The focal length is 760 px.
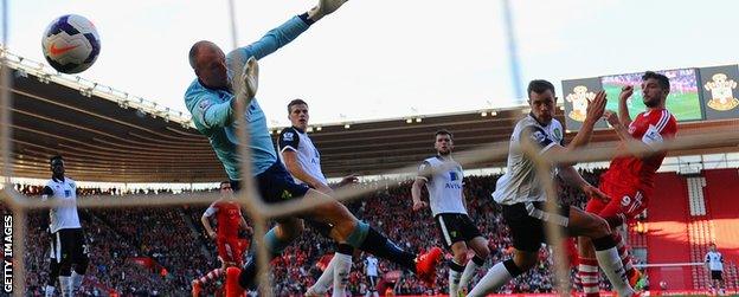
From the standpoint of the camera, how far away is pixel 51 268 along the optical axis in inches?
288

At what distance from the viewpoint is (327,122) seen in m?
19.6

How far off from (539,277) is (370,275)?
427cm

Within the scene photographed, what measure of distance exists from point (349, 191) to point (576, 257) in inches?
128

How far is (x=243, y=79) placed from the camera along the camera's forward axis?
2.81 metres

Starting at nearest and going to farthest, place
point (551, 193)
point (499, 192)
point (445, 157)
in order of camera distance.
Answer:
point (551, 193) → point (499, 192) → point (445, 157)

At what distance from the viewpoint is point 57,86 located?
1587cm

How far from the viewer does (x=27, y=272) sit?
54.4 feet

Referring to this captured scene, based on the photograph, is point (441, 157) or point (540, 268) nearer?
point (441, 157)

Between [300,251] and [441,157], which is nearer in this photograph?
[441,157]

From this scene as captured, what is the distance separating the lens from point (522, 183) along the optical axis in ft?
12.8

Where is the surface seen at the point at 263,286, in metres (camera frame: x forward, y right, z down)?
(3.91, -0.55, 0.71)

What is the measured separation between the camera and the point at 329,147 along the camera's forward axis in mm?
20875

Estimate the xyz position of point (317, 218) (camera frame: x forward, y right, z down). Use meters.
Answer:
(3.70, -0.25, 0.34)

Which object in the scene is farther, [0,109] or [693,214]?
[693,214]

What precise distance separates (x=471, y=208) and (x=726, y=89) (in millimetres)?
6991

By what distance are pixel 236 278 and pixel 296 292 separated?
1077cm

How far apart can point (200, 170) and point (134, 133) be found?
2.70 m

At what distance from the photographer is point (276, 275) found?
14906mm

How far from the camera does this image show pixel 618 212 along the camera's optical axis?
14.5ft

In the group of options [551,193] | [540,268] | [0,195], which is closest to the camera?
[551,193]

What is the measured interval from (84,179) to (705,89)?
17.9m

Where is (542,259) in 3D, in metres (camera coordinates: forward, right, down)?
(15.59, 3.56, 2.28)
